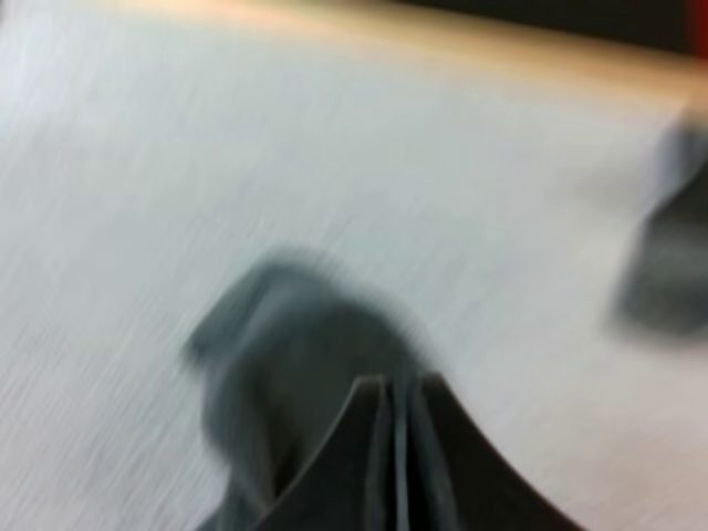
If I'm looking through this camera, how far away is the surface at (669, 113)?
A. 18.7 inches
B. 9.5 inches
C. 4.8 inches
A. 18.7 inches
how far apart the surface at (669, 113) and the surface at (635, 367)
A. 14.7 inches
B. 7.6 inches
B. 7.6 inches
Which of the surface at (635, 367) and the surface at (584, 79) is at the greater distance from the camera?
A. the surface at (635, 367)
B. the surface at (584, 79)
B. the surface at (584, 79)
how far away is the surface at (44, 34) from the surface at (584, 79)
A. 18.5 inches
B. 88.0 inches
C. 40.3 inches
A. 18.5 inches
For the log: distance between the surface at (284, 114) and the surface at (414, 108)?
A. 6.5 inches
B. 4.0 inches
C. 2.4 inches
B. 4.0 inches
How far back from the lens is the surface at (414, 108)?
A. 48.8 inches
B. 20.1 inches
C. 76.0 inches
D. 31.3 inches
B. 20.1 inches
